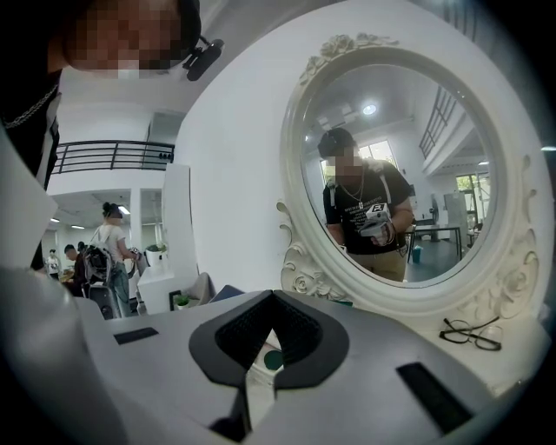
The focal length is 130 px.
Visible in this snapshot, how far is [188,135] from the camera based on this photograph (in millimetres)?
1313

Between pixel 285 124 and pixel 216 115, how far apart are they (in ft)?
2.483

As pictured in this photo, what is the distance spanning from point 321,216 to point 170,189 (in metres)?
1.378

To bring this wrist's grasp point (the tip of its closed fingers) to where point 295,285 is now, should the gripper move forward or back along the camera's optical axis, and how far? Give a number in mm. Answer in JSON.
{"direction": "forward", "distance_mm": 227}

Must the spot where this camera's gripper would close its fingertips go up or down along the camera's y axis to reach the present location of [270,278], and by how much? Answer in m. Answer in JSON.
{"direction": "down", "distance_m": 0.152}

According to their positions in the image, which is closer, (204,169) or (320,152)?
(320,152)

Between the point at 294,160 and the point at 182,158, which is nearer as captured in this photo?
the point at 294,160

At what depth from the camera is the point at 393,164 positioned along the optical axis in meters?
0.202

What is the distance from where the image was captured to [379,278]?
0.731ft

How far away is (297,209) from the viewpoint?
317mm

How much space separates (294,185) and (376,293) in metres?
0.303

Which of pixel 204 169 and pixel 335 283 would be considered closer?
pixel 335 283

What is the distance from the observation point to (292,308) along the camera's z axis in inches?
3.22

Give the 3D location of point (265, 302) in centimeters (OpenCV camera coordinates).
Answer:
(-0.8, 6.1, 9.3)

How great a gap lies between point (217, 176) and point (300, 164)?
22.12 inches

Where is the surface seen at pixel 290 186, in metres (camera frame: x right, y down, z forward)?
(0.038, -0.097, 0.327)

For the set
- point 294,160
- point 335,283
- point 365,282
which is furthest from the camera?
point 294,160

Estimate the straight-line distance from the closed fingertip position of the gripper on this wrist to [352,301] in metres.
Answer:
0.241

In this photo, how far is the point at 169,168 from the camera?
40.91 inches

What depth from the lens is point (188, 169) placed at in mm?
1166

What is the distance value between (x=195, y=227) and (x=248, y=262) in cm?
82.6

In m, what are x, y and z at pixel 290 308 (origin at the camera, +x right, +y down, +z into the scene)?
(0.010, 0.060, 0.083)

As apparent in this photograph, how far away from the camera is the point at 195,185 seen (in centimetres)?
103.7

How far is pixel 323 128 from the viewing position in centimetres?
28.6

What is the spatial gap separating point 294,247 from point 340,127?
1.083 feet

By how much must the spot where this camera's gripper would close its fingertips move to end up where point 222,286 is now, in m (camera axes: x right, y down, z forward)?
(-0.340, 0.355, 0.673)

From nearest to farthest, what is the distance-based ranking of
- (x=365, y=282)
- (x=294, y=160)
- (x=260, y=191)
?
(x=365, y=282) < (x=294, y=160) < (x=260, y=191)
